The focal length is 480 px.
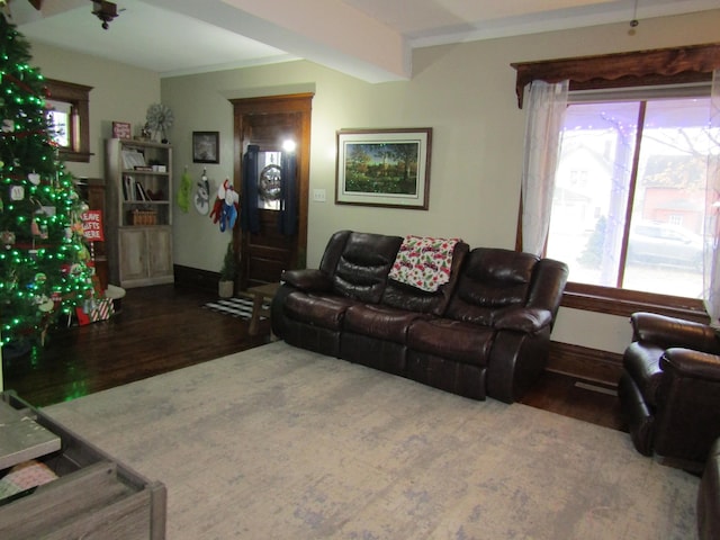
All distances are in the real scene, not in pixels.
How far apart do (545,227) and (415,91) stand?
68.1 inches

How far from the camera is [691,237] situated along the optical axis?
346cm

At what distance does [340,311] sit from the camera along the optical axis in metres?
3.78

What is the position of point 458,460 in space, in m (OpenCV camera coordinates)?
(0.51, 0.98, 2.46)

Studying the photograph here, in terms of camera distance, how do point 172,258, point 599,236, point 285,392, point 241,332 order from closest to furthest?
point 285,392 < point 599,236 < point 241,332 < point 172,258

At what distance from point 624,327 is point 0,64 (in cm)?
483

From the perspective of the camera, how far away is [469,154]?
4.17 meters

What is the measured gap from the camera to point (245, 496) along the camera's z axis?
2.09 meters

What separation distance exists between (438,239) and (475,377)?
1.39 m

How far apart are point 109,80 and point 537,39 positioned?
4981 mm

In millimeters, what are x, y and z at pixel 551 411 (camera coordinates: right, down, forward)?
(1258, 926, 3145)

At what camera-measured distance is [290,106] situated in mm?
5254

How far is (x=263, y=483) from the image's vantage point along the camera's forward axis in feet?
7.19

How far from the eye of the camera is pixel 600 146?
371 cm

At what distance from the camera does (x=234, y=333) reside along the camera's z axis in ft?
14.6

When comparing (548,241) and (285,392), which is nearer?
(285,392)

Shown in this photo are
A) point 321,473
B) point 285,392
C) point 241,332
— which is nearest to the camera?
point 321,473

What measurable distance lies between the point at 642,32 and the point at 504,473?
3.14 m

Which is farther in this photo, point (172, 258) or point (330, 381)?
point (172, 258)

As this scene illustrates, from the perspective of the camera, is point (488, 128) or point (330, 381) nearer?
point (330, 381)

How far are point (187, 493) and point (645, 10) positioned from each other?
4.09 meters

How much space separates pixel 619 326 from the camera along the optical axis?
3.67m

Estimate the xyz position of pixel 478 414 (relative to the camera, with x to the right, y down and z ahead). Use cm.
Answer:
(75, 91, 301)
